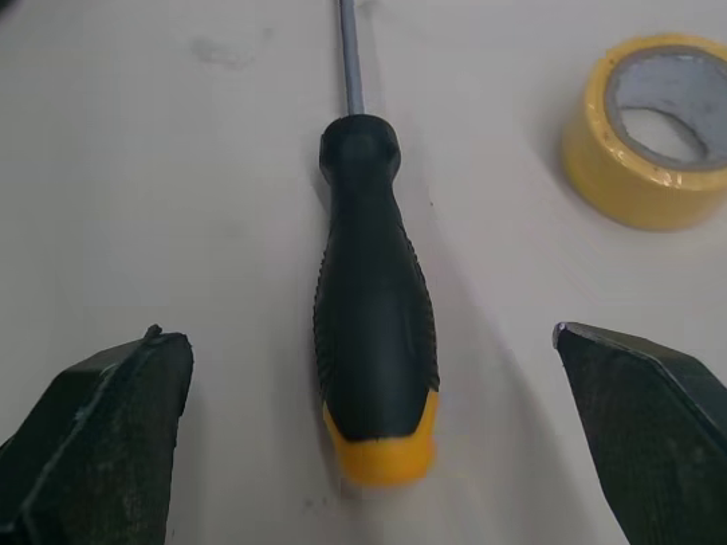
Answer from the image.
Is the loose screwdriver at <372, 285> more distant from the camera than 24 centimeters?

No

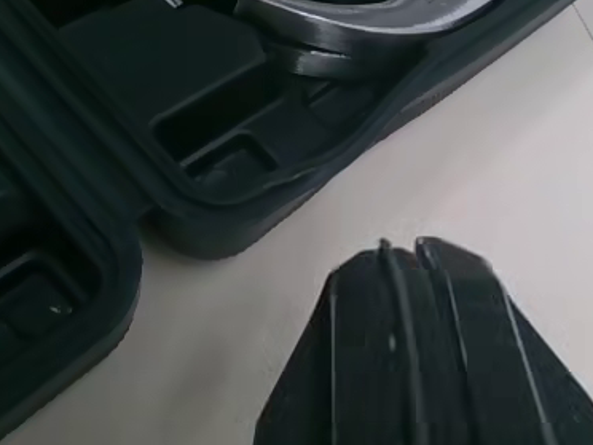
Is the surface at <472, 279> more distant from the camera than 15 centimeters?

No

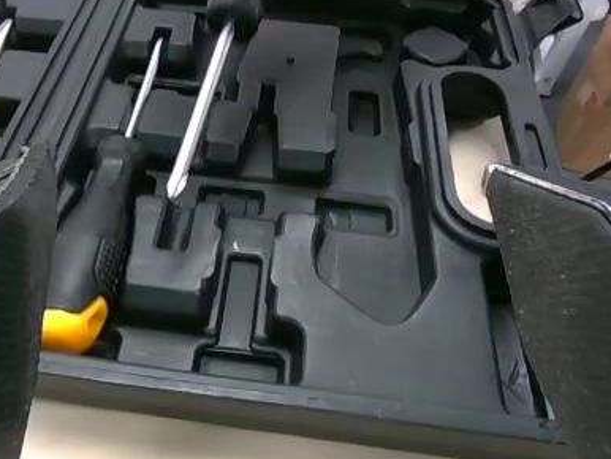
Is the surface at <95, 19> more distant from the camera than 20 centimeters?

Yes

